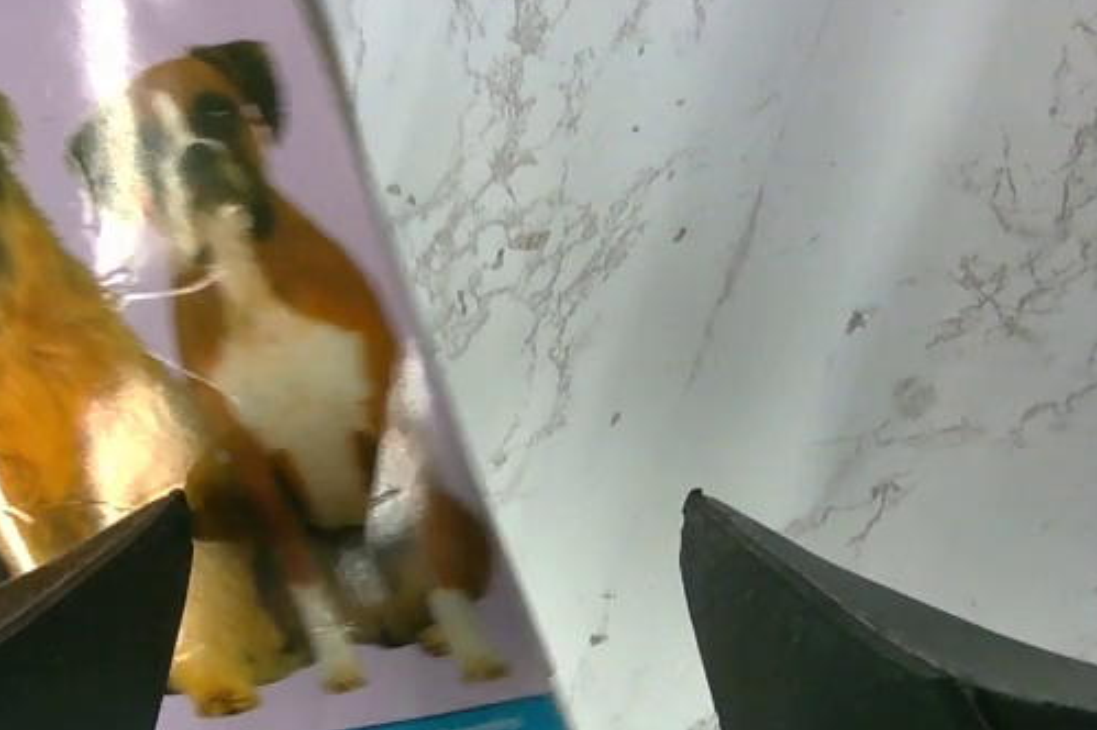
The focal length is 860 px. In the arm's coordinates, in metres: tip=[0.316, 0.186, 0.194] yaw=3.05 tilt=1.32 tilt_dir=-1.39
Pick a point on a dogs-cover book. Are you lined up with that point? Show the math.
Dogs-cover book: pixel (71, 258)
Spot straight below the gripper: (435, 517)
Error right in the picture ≈ -0.027 m
Error up in the picture ≈ 0.041 m
Picture right, in the arm's axes = (cos(yaw), sin(yaw)) = (cos(3.05), sin(3.05)) = (-0.996, 0.091)
Picture up, in the arm's axes = (-sin(yaw), cos(yaw)) = (-0.091, -0.996)
Move = error right × picture right + error up × picture up = -0.027 × (-0.996, 0.091) + 0.041 × (-0.091, -0.996) = (0.023, -0.043) m
Target = tip + move = (0.316, 0.186) + (0.023, -0.043) = (0.339, 0.143) m
Distance to move = √(0.023² + (-0.043)²) = 0.049 m
Lined up (within 0.02 m)? 0.049 ≥ 0.02, so no
